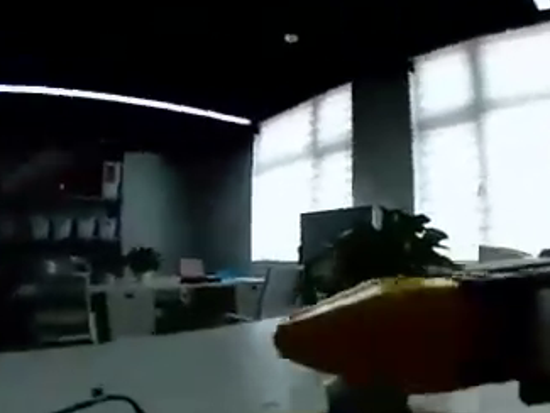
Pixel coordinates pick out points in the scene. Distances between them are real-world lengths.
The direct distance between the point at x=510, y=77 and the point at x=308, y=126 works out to two hundred fifteen centimetres.
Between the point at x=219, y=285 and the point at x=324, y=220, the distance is one hundred nine centimetres.
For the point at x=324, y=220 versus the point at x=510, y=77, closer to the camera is the point at x=510, y=77.
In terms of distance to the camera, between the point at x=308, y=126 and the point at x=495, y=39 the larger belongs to the point at x=308, y=126.
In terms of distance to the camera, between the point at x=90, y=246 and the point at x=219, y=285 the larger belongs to the point at x=90, y=246.
